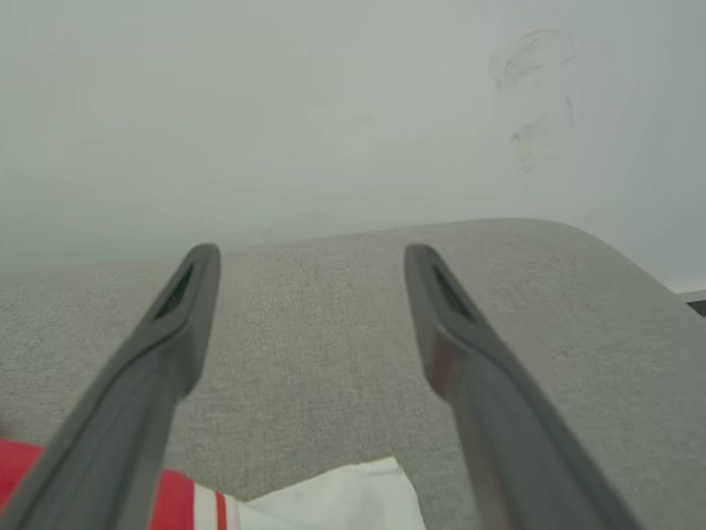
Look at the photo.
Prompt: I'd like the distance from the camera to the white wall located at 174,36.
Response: The white wall located at 174,36 sits about 47.3 centimetres away.

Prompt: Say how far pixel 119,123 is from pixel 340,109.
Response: Somewhere around 26.3 centimetres.

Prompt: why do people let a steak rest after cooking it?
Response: resting helps the meat hold on to its juices when you cut it.

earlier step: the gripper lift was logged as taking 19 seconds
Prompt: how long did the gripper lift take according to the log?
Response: 19 seconds

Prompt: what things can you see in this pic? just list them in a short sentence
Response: there's a grey fabric surface, a scuffed pale wall, some red and white cloth and two grey gripper fingers.

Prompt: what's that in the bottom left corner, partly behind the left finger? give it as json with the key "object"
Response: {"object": "red and white cloth"}

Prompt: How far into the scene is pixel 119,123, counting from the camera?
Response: Close to 51.1 centimetres.

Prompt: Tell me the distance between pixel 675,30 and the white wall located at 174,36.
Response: That's roughly 59.5 centimetres.

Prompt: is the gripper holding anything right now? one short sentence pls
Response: no, the fingers are open with nothing between their tips.

